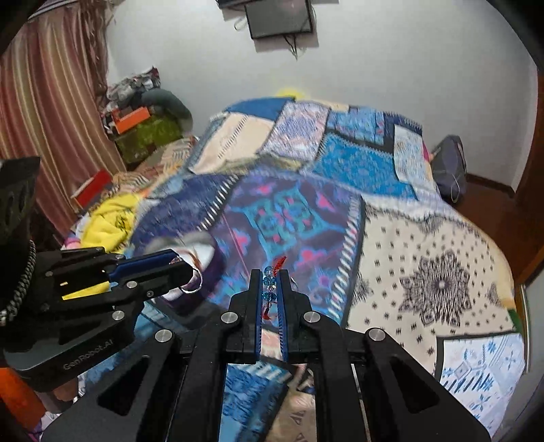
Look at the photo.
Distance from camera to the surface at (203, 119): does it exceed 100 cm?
Yes
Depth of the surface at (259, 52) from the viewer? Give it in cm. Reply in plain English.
The depth of the surface at (259, 52) is 106.3 cm.
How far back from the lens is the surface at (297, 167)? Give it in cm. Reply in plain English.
The camera is separated from the surface at (297, 167) by 40.8 cm.
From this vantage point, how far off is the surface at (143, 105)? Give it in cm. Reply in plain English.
Measured from the camera, the surface at (143, 105) is 122.3 cm away.
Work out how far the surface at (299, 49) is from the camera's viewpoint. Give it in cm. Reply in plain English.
Along the camera's viewing axis, the surface at (299, 49) is 98.1 cm out.
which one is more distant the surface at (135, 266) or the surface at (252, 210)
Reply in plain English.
Given the surface at (135, 266) and the surface at (252, 210), the farther one from the lens is the surface at (252, 210).
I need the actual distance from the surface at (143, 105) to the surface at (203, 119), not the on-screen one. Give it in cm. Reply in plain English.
Measured point to point, the surface at (143, 105) and the surface at (203, 119) are 54.4 cm apart.
